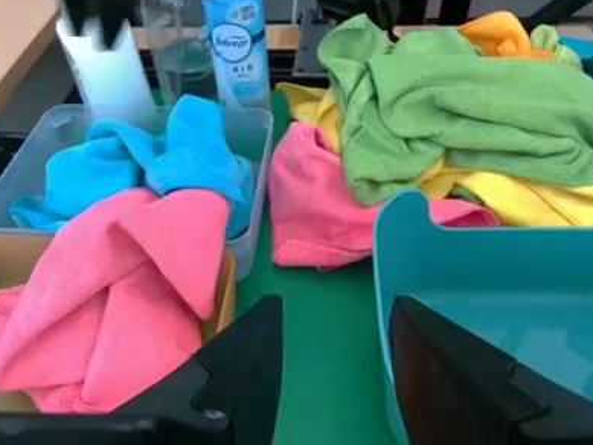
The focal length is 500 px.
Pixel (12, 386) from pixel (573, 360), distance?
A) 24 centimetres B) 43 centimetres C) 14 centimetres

B

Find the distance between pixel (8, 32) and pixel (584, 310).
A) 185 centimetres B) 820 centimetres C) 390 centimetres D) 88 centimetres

D

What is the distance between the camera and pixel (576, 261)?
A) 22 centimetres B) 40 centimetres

B

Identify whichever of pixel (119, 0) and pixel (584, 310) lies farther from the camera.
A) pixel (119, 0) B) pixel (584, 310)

B

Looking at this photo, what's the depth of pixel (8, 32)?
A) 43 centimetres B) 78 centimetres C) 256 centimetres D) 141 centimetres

B

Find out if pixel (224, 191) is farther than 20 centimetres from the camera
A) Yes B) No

A

